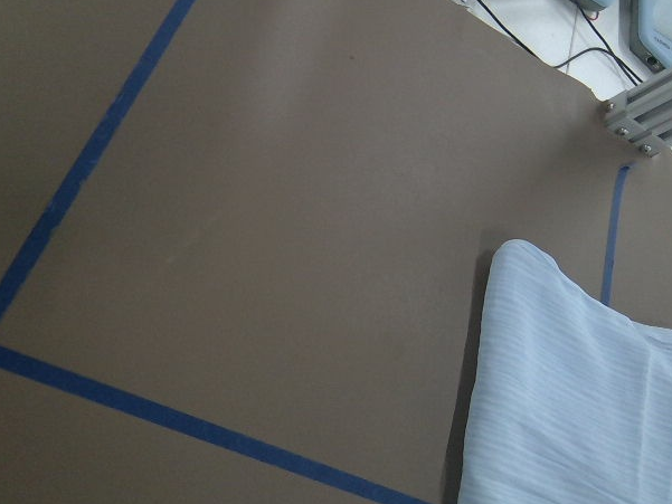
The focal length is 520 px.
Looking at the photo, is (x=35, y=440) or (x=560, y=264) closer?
(x=35, y=440)

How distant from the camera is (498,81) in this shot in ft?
1.494

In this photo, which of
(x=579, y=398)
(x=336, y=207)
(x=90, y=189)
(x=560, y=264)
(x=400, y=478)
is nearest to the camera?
(x=90, y=189)

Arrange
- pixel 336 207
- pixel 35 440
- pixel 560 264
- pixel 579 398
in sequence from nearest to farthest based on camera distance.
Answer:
pixel 35 440 < pixel 336 207 < pixel 579 398 < pixel 560 264

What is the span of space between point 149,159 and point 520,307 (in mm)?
277

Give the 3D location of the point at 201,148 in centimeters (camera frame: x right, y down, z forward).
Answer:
(-8.4, -6.5, 32.6)

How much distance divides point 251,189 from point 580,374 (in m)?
0.285

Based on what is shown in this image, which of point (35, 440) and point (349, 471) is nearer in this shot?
point (35, 440)

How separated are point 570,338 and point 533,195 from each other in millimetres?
120

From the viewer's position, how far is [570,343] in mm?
404

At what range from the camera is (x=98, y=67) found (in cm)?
31.2

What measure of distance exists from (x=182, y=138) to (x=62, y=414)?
0.560 feet

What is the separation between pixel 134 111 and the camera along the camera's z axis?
315mm

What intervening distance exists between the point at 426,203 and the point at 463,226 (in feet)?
0.115

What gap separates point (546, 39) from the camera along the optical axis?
0.676 meters

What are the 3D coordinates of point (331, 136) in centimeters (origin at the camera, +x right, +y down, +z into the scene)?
(-0.3, -8.2, 36.9)

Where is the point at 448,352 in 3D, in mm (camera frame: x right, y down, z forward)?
(79, 70, 363)

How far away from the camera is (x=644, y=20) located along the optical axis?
0.731 metres

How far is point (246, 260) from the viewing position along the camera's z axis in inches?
12.58

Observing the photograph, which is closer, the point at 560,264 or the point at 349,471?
the point at 349,471

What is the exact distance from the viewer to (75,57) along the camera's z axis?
0.308 metres

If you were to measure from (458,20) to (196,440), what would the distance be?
1.301 ft

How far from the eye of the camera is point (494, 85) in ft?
1.486
